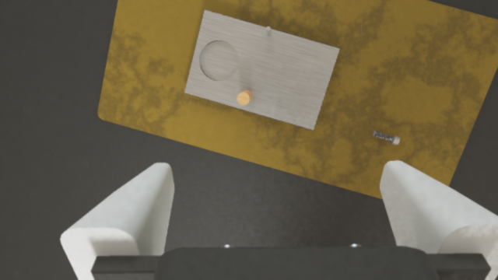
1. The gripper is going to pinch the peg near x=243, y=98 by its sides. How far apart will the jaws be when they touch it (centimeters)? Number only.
1.5
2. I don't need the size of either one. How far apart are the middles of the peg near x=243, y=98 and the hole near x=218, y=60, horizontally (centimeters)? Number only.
5.6
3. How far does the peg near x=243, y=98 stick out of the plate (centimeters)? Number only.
4.3
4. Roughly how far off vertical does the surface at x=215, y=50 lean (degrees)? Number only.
90
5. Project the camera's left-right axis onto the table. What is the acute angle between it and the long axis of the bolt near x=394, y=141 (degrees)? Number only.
18
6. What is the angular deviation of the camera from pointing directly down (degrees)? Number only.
12
